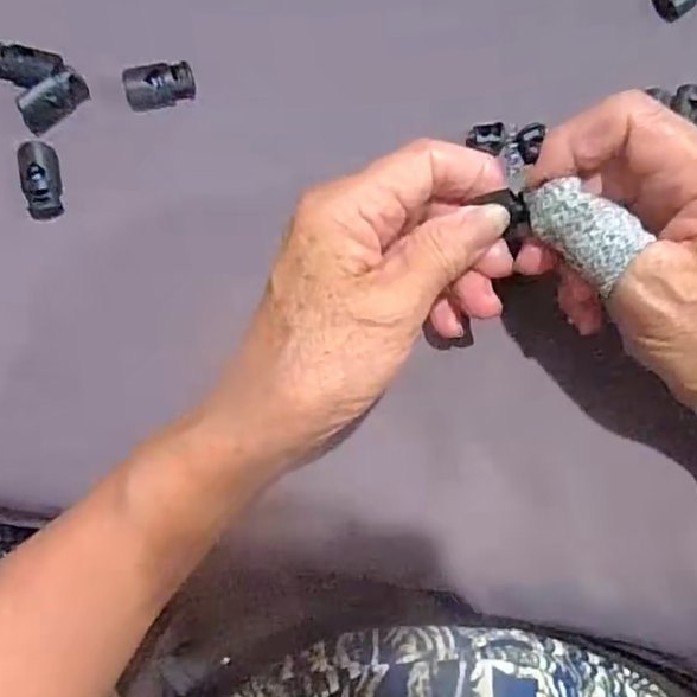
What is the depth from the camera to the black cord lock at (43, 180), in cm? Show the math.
Opposite edges: (33, 140), (46, 221)
Physical size across the view ≈ 3.4 cm
Apparent size = sqrt((46 - 33)^2 + (221 - 140)^2) = 82 px
Focal length ≈ 670 px
Depth = focal length * physical size / apparent size = 670 * 3.4 / 82 = 27.8 cm
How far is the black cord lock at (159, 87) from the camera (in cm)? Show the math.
Opposite edges: (124, 92), (194, 80)
Physical size across the view ≈ 3.0 cm
Apparent size = sqrt((194 - 124)^2 + (92 - 80)^2) = 71 px
Depth = focal length * physical size / apparent size = 670 * 3.0 / 71 = 28.3 cm
